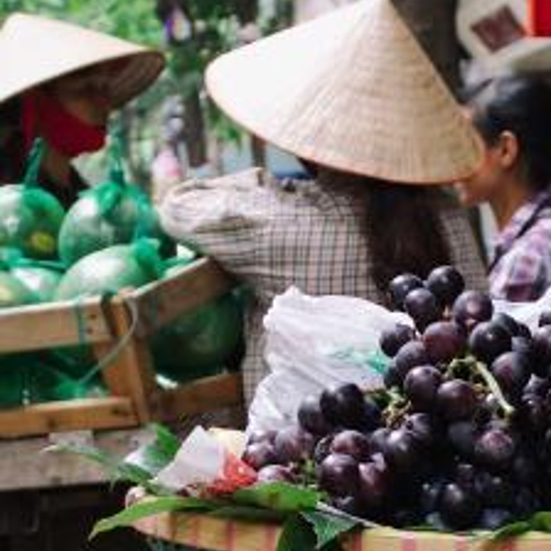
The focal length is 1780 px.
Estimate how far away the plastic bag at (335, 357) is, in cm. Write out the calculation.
Endpoints: (263, 323), (408, 323)
Real size ≈ 21.0 cm
Size in the image = 408 - 263 = 145 px
Depth = focal length · real size / size in the image = 1780 · 21.0 / 145 = 257.8 cm
